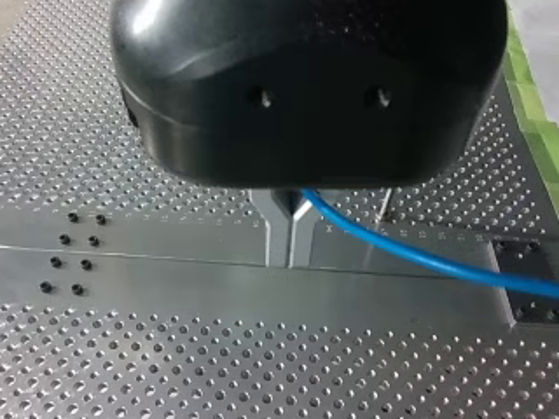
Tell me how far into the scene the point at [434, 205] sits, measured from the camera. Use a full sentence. The point at [434, 205] appears at a camera distance of 61.1 cm.
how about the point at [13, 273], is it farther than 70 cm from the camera No.
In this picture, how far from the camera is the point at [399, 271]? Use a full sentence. The depth of the point at [399, 271] is 54.5 cm.
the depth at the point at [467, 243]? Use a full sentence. Along the camera's viewing axis, the point at [467, 243] is 57.5 cm out.
